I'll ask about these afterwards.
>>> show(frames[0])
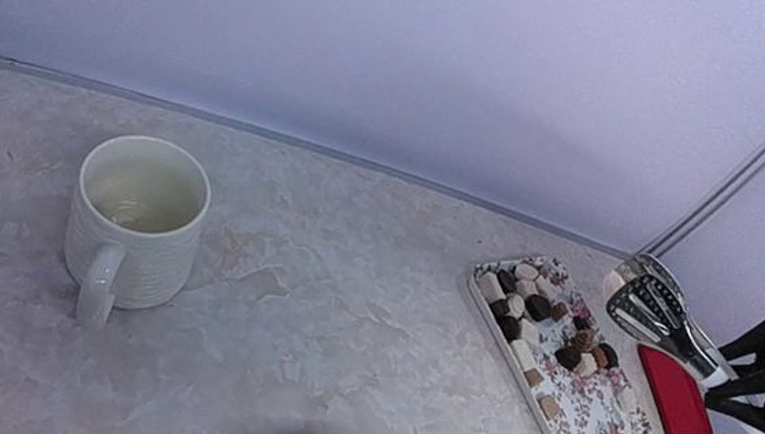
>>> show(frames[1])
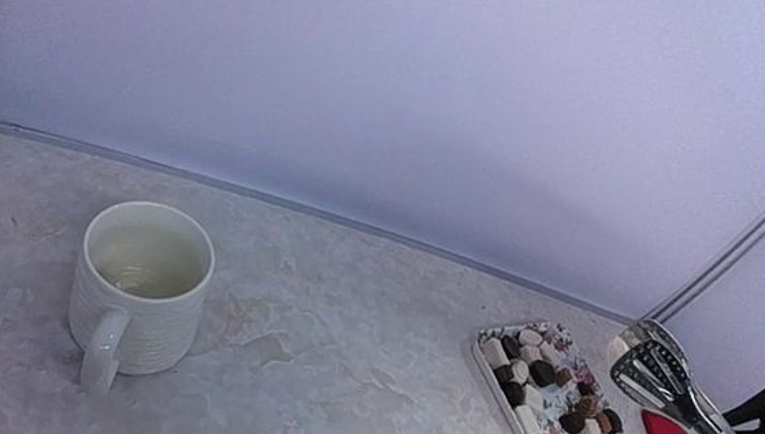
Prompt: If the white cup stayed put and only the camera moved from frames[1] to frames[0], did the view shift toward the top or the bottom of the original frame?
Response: the bottom

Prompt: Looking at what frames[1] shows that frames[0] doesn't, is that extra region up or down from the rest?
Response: up

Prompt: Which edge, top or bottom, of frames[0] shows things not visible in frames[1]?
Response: bottom

